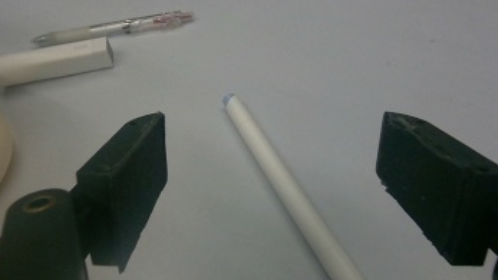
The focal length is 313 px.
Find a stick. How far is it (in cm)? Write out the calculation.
Location: (284, 190)
Edge pixels: (281, 200), (301, 188)
Span in the image = √((301 − 281)² + (200 − 188)²) = 23 px
Real span ≈ 1.3 cm
Depth = focal length × real span ÷ span in the image = 313 × 1.3 ÷ 23 = 17.7 cm
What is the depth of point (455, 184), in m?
0.068
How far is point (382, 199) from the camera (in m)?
0.177
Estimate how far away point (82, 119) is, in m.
0.227
